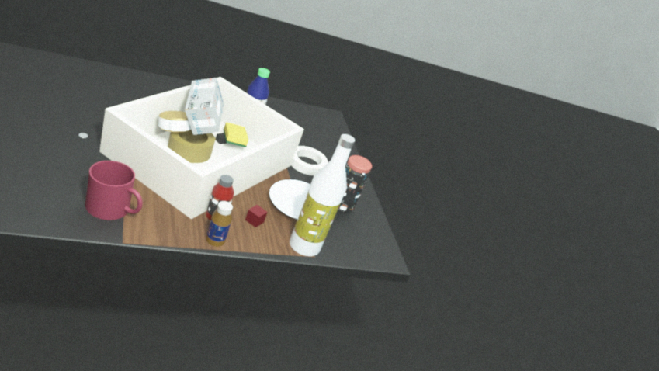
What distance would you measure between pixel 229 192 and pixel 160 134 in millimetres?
361

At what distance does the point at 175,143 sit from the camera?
1456 mm

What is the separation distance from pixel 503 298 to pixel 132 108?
1.850m

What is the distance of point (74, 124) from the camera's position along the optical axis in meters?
1.455

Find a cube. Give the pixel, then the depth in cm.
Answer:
[256,216], 134.6 cm

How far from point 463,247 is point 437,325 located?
1.994 ft

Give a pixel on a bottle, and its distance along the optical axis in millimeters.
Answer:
(220, 194), 1289 millimeters

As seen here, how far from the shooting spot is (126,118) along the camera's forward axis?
4.581 feet

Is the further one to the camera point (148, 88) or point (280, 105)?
point (280, 105)

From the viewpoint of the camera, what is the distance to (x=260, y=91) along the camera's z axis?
5.324ft

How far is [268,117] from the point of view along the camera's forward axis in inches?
62.96

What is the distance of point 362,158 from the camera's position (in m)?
1.492

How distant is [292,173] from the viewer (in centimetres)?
159.9

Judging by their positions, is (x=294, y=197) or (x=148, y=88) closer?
(x=294, y=197)

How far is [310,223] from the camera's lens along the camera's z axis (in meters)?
1.291

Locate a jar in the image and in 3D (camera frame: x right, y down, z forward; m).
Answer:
(355, 182), at (0.064, -0.009, 1.469)

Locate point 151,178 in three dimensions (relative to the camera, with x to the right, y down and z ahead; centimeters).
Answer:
(-40.6, -1.7, 133.5)

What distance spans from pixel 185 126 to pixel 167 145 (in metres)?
0.095

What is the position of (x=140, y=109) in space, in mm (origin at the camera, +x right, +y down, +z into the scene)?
(-460, -186, 1418)
